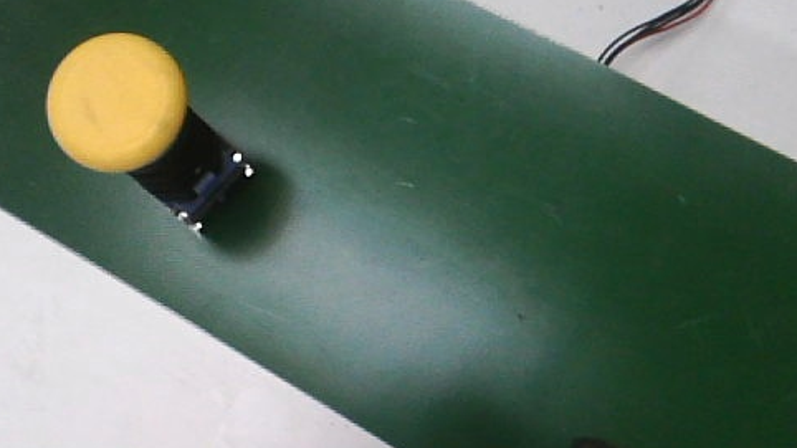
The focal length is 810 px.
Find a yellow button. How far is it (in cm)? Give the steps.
Pixel: (116, 103)
Edge pixels: (47, 102), (186, 102)
Apparent span = 186 - 47 = 139 px
Actual span: about 3.3 cm
Depth = focal length * actual span / apparent span = 810 * 3.3 / 139 = 19.2 cm
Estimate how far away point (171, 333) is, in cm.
35.0
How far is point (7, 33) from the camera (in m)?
0.296
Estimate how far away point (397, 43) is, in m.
0.283
